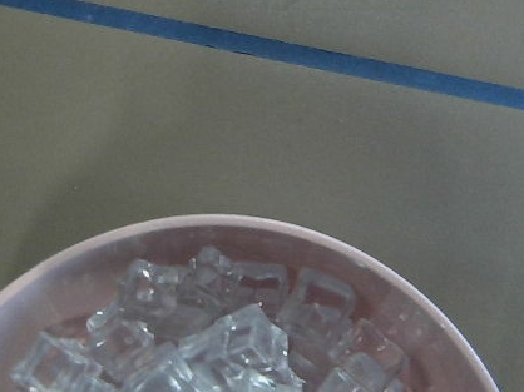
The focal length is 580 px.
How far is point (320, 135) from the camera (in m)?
0.285
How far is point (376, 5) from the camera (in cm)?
29.1
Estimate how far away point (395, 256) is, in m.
0.281
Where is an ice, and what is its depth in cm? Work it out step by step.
Position in the image: (57, 365)
Edges: (30, 350), (77, 386)
Size in pixels = √((77 - 30)² + (386 - 350)²) = 59 px
True size ≈ 2.3 cm
Depth = focal length × true size / size in pixels = 580 × 2.3 / 59 = 22.6 cm
